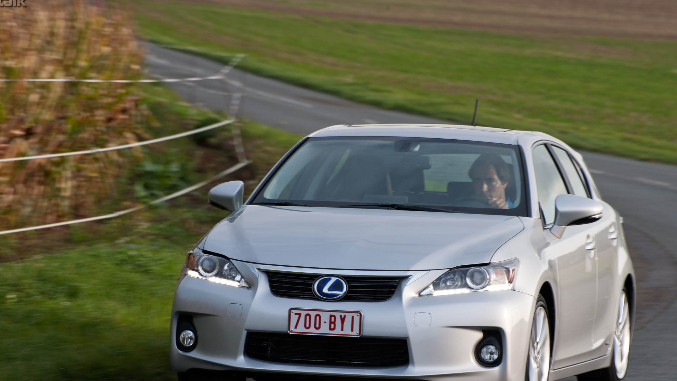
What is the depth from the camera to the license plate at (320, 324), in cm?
2246.4
